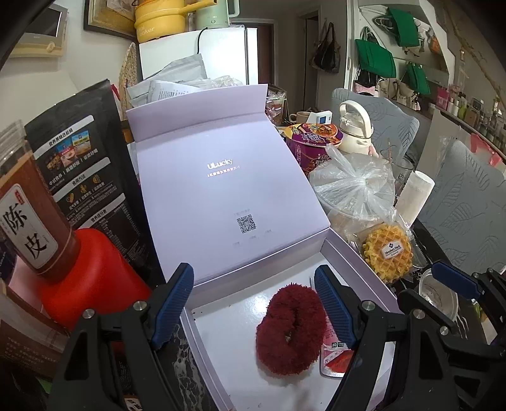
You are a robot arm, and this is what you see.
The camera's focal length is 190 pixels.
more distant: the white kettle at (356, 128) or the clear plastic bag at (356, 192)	white kettle
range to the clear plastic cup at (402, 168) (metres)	0.28
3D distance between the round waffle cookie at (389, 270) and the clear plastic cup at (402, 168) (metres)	0.20
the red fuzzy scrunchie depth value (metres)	0.16
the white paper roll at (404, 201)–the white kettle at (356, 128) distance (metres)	0.19
